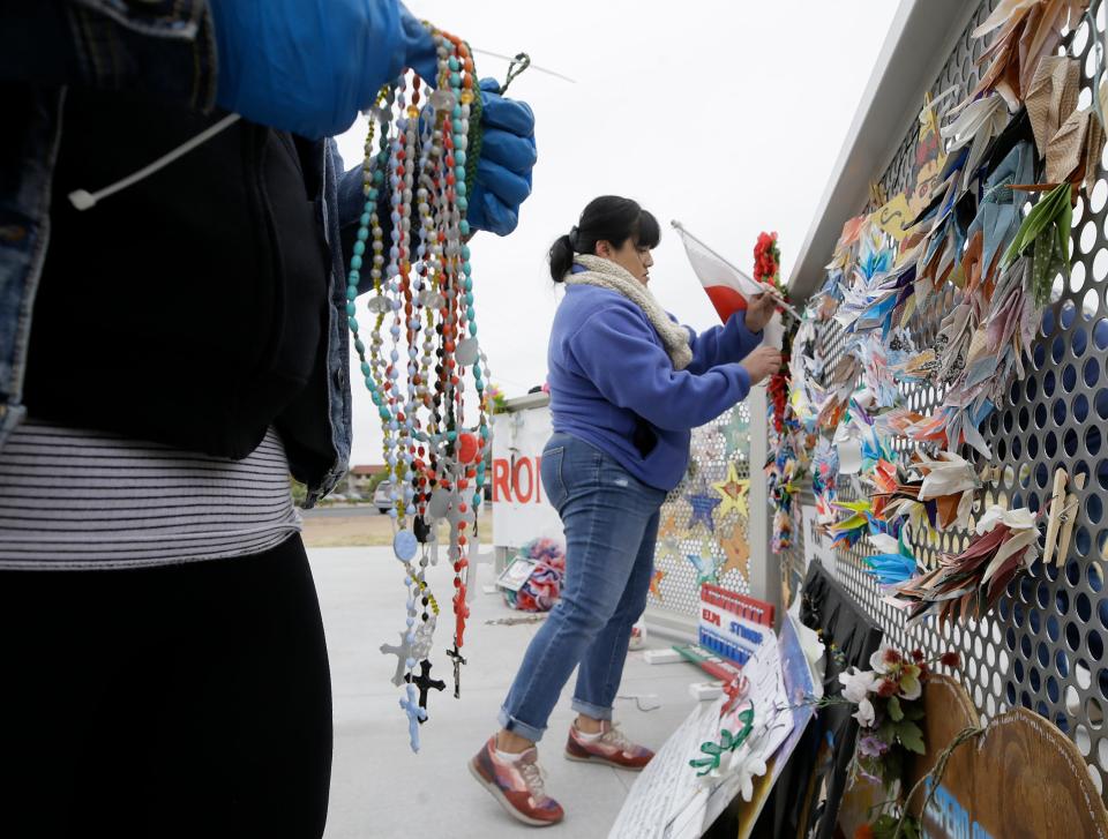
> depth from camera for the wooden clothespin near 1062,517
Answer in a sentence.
Measured from the camera, the wooden clothespin near 1062,517 is 0.84 metres away.
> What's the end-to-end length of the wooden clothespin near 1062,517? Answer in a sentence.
From one end to the other, the wooden clothespin near 1062,517 is roughly 0.08 metres.
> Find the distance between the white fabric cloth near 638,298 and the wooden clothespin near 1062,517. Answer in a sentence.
The distance separating the white fabric cloth near 638,298 and the wooden clothespin near 1062,517 is roughly 1.24 metres.
